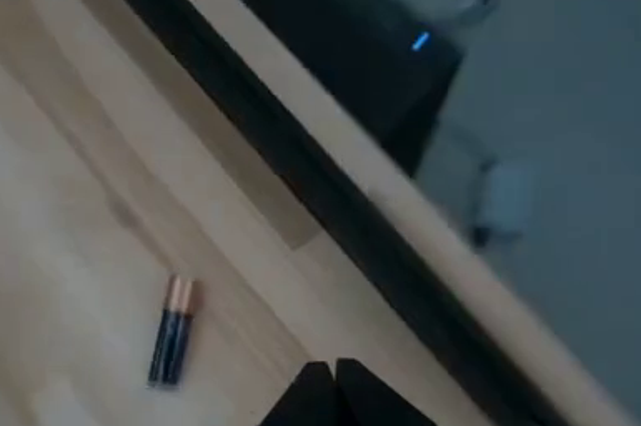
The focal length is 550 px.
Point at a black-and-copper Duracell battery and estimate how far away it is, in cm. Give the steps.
Position in the image: (182, 290)
Opposite edges: (162, 385), (185, 278)
Size in pixels = √((185 - 162)² + (385 - 278)²) = 109 px
Actual size ≈ 4.8 cm
Distance from the camera = focal length · actual size / size in pixels = 550 · 4.8 / 109 = 24.2 cm
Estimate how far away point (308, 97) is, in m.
0.231
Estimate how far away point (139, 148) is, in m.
0.260
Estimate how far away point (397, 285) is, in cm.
22.4
